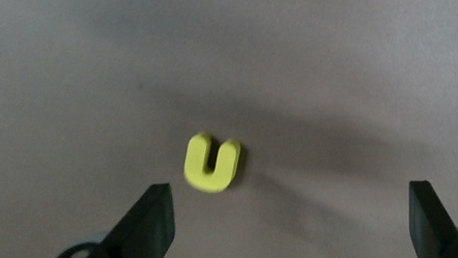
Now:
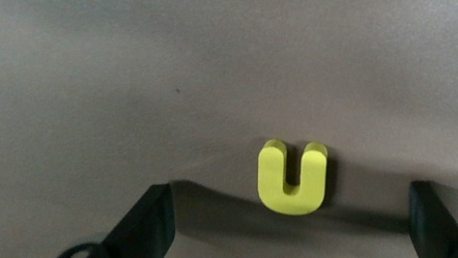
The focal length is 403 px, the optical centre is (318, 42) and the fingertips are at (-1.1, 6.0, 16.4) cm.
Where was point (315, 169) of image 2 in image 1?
[228, 160]
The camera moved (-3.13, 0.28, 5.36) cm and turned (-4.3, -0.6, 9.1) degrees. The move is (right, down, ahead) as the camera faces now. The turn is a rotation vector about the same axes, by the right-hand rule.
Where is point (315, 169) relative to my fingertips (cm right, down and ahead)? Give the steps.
Same point in image 1: (228, 160)
Lens distortion: small
Without the rotation = (228, 160) rotated by (4.3, 0.6, -9.1) degrees = (251, 140)
Disparity in x = 251 - 315 = -64 px
Pixels from centre = 251 - 318 = -67 px
Depth = (focal length · move right - pixels from centre · move ahead) / disparity = (403 · (-3.13) - (-67) · 5.36) / (-64) = (-1261.39 - (-359.12)) / (-64) = -902.27 / (-64) = 14.1 cm
Right of the camera = (x - centre x) · depth / focal length = (315 - 318) · 14.1 / 403 = -0.1 cm
Down from the camera = (y - centre y) · depth / focal length = (169 - 42) · 14.1 / 403 = 4.4 cm
Offset = (right, down, depth) - fingertips = (-0.1, 4.4, 14.1) - (-1.1, 6.0, 16.4) = (1.0, -1.6, -2.3) cm
Would closing now pinch that exact spot? maybe
